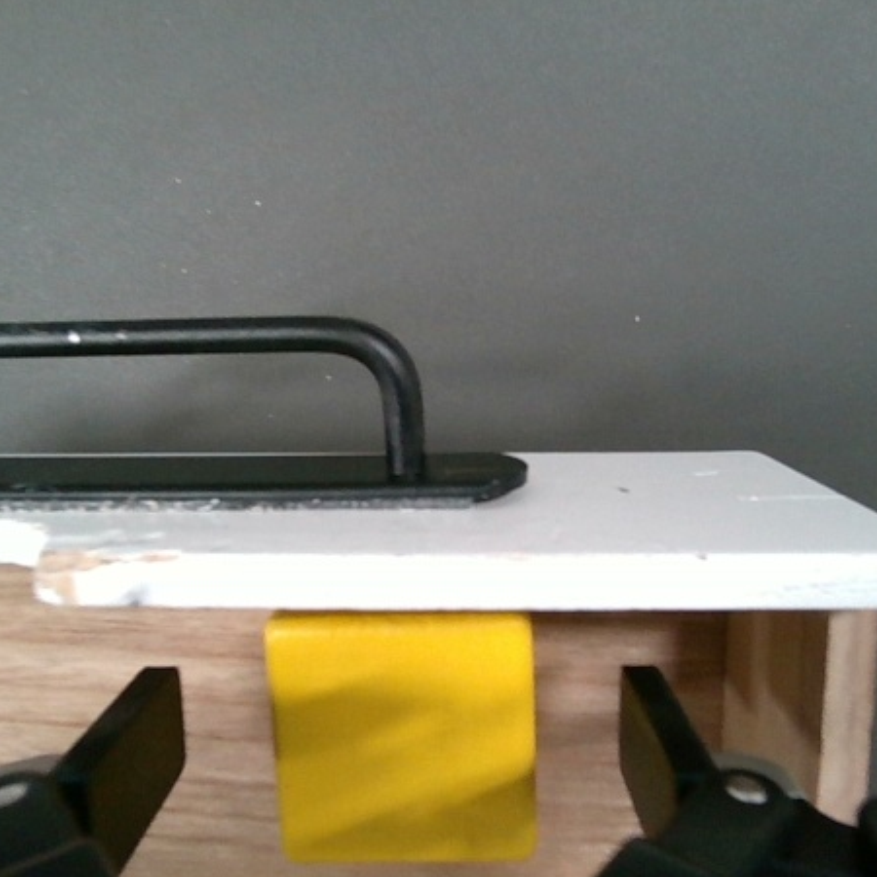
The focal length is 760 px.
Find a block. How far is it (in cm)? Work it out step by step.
Location: (402, 708)
Opposite edges: (276, 738), (535, 736)
Apparent size = √((535 − 276)² + (738 − 736)²) = 259 px
Physical size ≈ 4.8 cm
Distance from the camera = focal length × physical size / apparent size = 760 × 4.8 / 259 = 14.1 cm
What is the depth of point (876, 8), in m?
0.268
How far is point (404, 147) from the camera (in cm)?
28.1
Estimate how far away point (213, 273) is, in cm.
29.0
